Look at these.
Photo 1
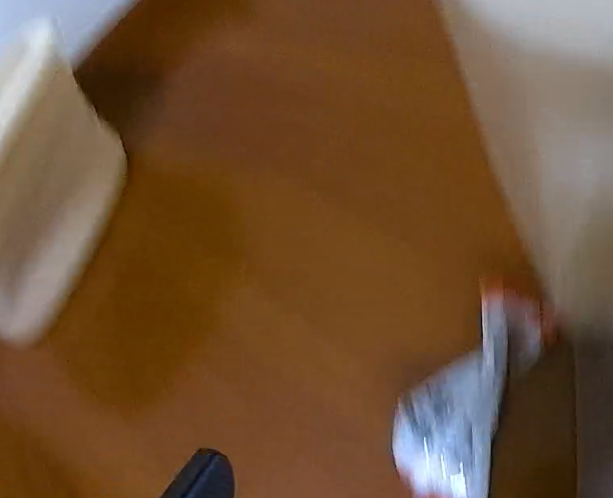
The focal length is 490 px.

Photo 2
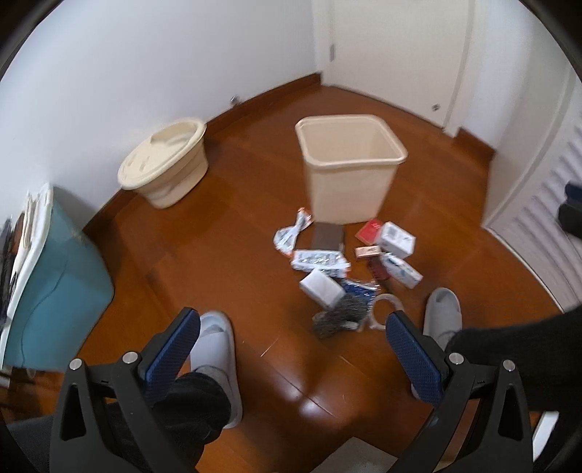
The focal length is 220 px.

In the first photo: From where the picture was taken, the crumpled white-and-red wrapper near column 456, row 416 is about 27.0 cm away.
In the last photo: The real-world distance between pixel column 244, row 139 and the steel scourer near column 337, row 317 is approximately 83.1 cm.
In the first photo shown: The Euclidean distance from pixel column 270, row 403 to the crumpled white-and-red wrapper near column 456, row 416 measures 14.3 cm.
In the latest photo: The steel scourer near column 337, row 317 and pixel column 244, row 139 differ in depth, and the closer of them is the steel scourer near column 337, row 317.
